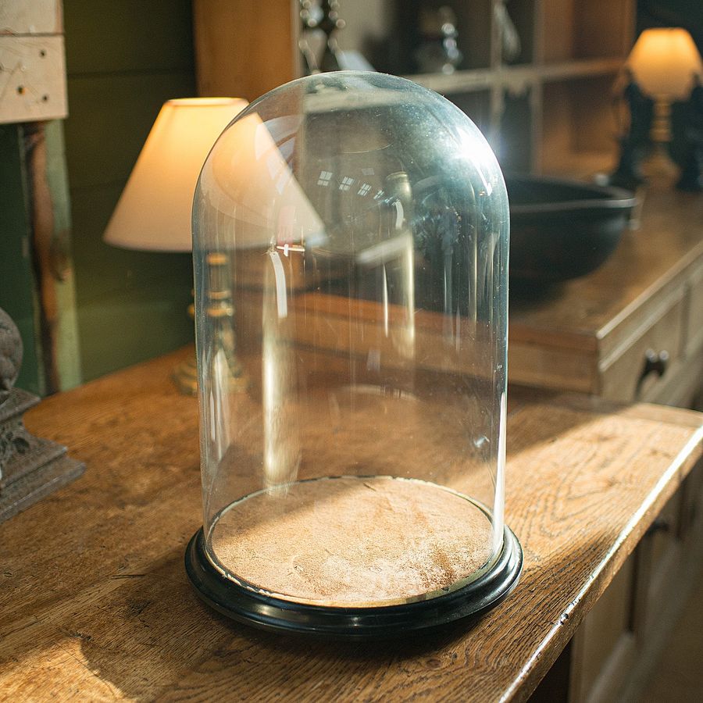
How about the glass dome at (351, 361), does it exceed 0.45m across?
no
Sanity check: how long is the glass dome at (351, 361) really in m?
0.55m
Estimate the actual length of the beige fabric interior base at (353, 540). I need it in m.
0.25m
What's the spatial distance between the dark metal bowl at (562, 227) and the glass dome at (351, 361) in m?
0.46m
